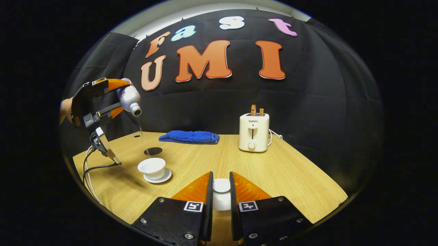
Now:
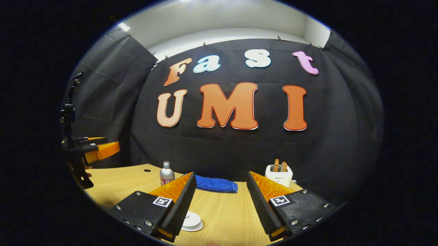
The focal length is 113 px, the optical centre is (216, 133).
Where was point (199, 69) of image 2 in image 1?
[176, 38]
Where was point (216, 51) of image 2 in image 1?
[193, 22]
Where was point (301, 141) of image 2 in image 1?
[279, 89]
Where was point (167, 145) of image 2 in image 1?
[150, 107]
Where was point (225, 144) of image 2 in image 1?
[204, 94]
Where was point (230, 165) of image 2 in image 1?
[211, 114]
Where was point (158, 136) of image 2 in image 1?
[143, 100]
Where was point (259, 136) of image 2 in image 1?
[234, 84]
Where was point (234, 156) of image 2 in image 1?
[214, 105]
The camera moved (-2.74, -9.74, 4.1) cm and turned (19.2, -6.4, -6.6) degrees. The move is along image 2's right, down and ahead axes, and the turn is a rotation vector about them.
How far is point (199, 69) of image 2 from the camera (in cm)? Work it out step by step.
In image 1: (176, 38)
Lens distortion: too large to triangulate
Depth ≈ 64.5 cm
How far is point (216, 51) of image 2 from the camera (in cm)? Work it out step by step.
In image 1: (193, 22)
Lens distortion: too large to triangulate
Depth ≈ 61.1 cm
